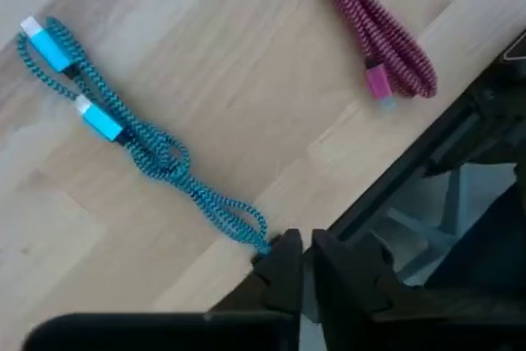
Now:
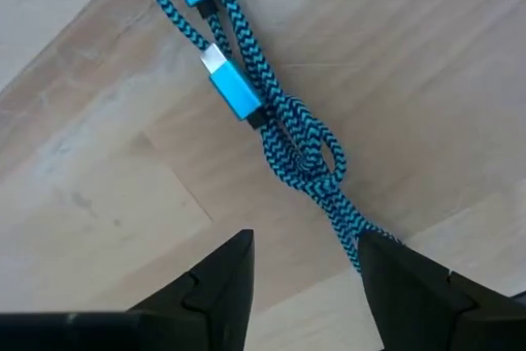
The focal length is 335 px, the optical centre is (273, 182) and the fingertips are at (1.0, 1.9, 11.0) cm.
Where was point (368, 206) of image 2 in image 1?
[220, 186]
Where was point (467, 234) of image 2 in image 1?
[289, 189]
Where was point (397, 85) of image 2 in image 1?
[216, 102]
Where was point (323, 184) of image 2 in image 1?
[178, 172]
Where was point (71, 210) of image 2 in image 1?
out of view
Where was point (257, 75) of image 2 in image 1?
[117, 111]
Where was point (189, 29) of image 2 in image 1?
[61, 87]
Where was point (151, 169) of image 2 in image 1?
[47, 198]
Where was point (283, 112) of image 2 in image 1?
[139, 130]
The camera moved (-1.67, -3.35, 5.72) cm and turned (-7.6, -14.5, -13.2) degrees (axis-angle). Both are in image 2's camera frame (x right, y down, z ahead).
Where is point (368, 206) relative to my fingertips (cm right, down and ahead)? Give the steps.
In image 1: (220, 186)
Lens distortion: small
Without the rotation = (220, 186) rotated by (7.6, 14.5, 13.2) degrees = (310, 139)
Shift in y = 139 - 206 = -67 px
Pixels from centre = 139 - 182 = -43 px
Depth = (focal length * move down - pixels from centre * move ahead) / shift = (335 * (-3.35) - (-43) * 5.72) / (-67) = (-1122.25 - (-245.96)) / (-67) = -876.29 / (-67) = 13.1 cm
Right of the camera = (x - centre x) * depth / focal length = (368 - 273) * 13.1 / 335 = 3.7 cm
Down from the camera = (y - centre y) * depth / focal length = (206 - 182) * 13.1 / 335 = 0.9 cm
Offset = (right, down, depth) - fingertips = (3.7, 0.9, 13.1) - (1.0, 1.9, 11.0) = (2.7, -1.0, 2.1) cm
Would closing now pinch that exact spot? no
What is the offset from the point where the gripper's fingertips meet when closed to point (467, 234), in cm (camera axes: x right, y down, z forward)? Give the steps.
In image 1: (289, 189)
Lens distortion: small
Without the rotation = (289, 189) rotated by (7.6, 14.5, 13.2) degrees = (380, 158)
Shift in x = 380 - 467 = -87 px
Pixels from centre = 380 - 273 = 107 px
Depth = (focal length * move right - pixels from centre * move ahead) / shift = (335 * (-1.67) - 107 * 5.72) / (-87) = (-559.45 - 612.04) / (-87) = -1171.49 / (-87) = 13.5 cm
Right of the camera = (x - centre x) * depth / focal length = (467 - 273) * 13.5 / 335 = 7.8 cm
Down from the camera = (y - centre y) * depth / focal length = (234 - 182) * 13.5 / 335 = 2.1 cm
Offset = (right, down, depth) - fingertips = (7.8, 2.1, 13.5) - (1.0, 1.9, 11.0) = (6.8, 0.2, 2.5) cm
Would closing now pinch that exact spot? no
